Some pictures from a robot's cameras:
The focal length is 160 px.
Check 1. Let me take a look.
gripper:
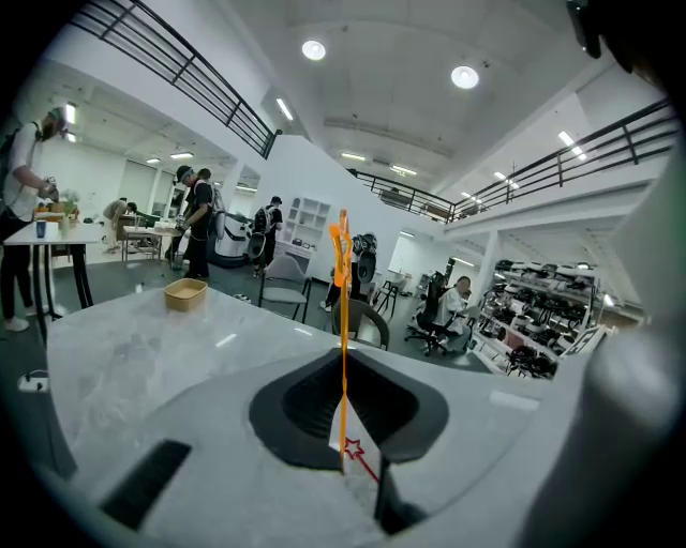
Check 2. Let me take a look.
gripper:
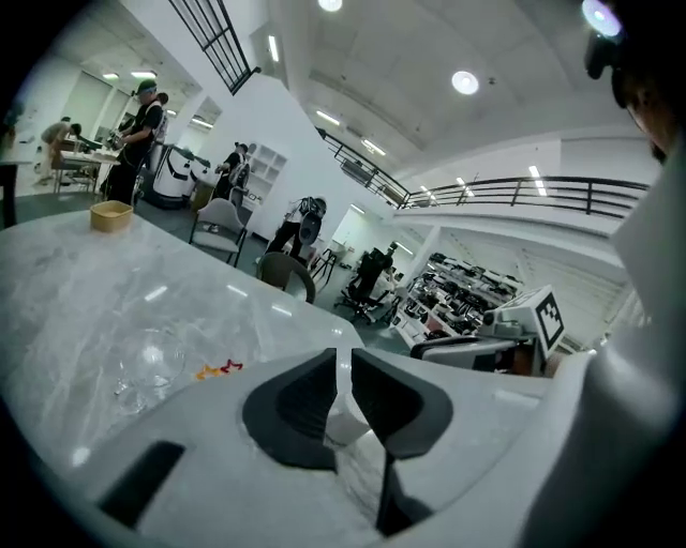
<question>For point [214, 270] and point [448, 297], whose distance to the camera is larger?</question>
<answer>Point [448, 297].</answer>
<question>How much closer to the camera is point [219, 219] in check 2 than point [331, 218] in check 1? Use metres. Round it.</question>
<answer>2.3 metres.</answer>
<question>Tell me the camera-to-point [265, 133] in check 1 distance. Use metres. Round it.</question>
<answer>4.0 metres.</answer>
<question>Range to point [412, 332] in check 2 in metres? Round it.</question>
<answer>3.6 metres.</answer>
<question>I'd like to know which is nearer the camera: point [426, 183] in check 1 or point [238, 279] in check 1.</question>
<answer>Point [238, 279] in check 1.</answer>
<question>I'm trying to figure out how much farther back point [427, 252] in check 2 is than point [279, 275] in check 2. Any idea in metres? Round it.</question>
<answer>2.1 metres.</answer>
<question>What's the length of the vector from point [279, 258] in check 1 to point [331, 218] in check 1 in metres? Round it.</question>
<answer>2.3 metres.</answer>
